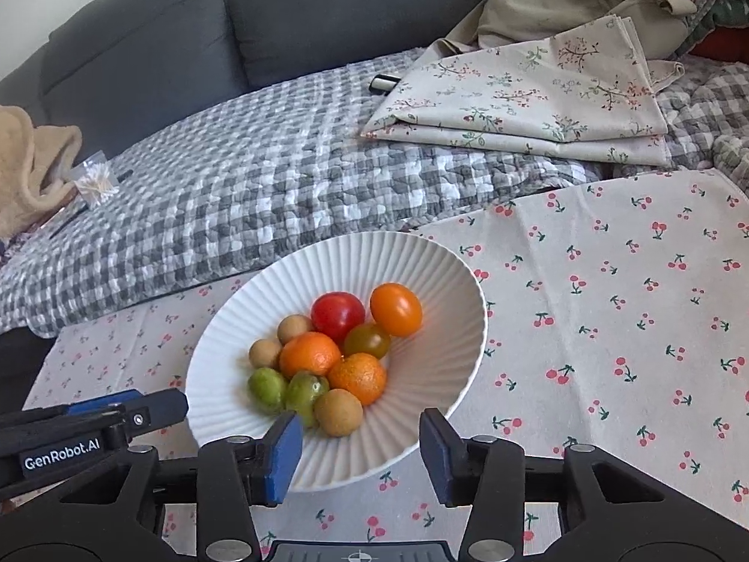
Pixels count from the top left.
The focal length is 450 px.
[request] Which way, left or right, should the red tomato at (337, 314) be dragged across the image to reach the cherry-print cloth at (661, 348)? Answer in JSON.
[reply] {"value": "right"}
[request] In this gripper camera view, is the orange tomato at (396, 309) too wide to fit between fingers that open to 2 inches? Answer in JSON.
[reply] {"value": false}
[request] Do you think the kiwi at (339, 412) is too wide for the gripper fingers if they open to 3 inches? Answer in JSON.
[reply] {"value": false}
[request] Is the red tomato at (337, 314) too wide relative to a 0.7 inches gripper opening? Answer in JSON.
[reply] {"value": true}
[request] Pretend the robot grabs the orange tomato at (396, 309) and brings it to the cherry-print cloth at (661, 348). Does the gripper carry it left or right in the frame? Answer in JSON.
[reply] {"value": "right"}
